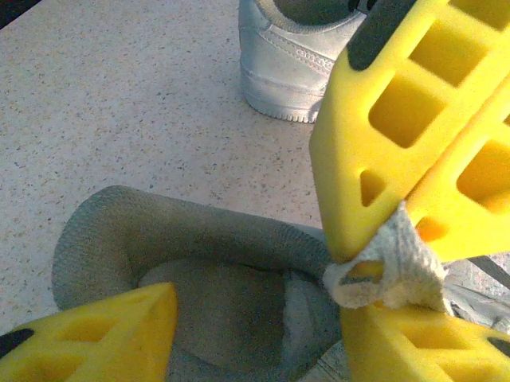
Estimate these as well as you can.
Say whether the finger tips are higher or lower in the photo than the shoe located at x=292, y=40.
Lower

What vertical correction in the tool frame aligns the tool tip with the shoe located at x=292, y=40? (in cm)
Up by 6.9cm

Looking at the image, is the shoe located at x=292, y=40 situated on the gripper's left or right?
Right

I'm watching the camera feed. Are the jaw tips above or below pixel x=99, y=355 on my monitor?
Above

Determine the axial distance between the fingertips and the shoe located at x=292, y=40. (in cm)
17.2cm

